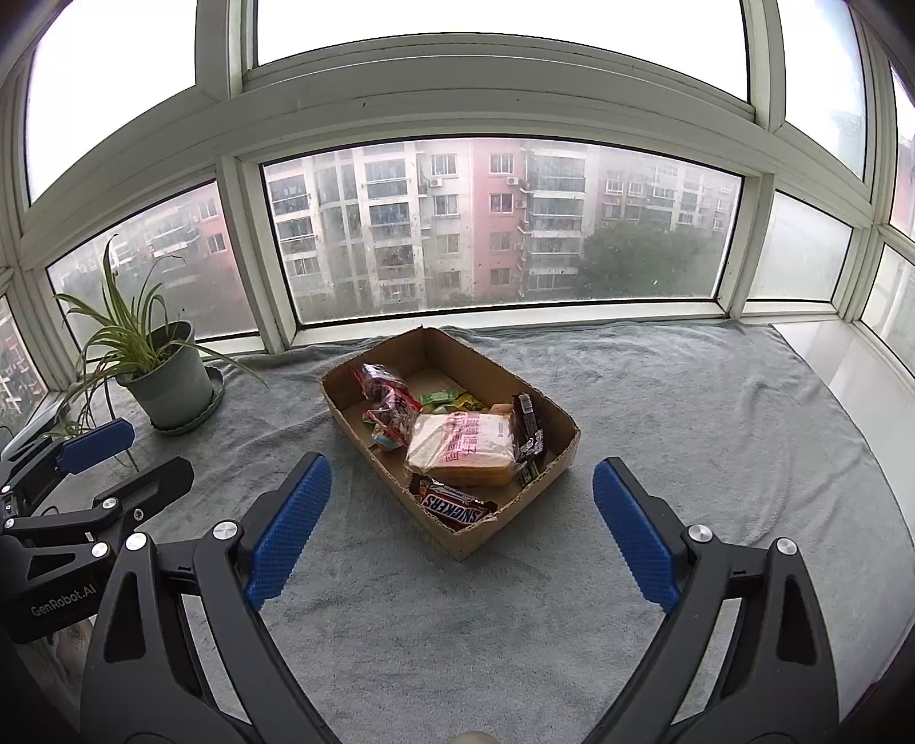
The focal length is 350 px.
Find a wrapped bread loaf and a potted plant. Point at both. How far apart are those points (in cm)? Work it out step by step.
Wrapped bread loaf: pixel (458, 450), depth ≈ 32.1 cm
Potted plant: pixel (166, 384), depth ≈ 34.7 cm
Gap across the image ≈ 39.0 cm
Depth gap = 34.7 - 32.1 = 2.6 cm
Straight-line distance = sqrt(gap across the image^2 + depth gap^2) = sqrt(39.0^2 + 2.6^2) = 39.1 cm
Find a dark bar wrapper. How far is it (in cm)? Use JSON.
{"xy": [529, 430], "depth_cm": 34.3}
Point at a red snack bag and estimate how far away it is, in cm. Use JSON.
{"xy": [389, 401], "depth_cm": 36.8}
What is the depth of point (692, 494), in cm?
30.4
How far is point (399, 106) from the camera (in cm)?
32.1
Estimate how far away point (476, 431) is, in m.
0.338
